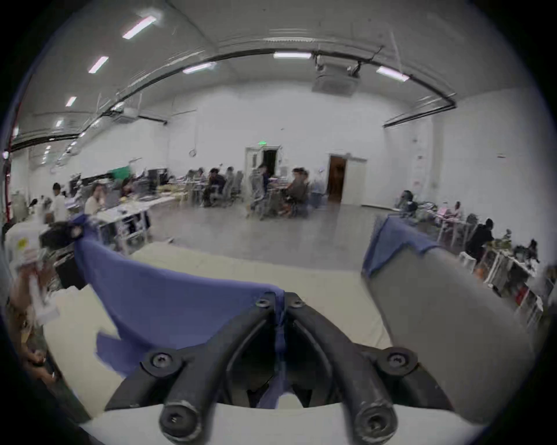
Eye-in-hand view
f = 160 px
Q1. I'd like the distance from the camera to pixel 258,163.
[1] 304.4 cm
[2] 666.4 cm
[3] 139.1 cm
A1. [2] 666.4 cm

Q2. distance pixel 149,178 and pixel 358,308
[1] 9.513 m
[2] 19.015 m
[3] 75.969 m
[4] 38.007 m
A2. [1] 9.513 m

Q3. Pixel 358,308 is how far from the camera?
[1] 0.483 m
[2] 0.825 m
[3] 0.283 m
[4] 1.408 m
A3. [2] 0.825 m

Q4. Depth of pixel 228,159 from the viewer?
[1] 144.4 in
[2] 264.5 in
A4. [2] 264.5 in

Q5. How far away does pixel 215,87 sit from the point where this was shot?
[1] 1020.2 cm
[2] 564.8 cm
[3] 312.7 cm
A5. [2] 564.8 cm

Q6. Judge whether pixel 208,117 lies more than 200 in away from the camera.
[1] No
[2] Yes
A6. [2] Yes

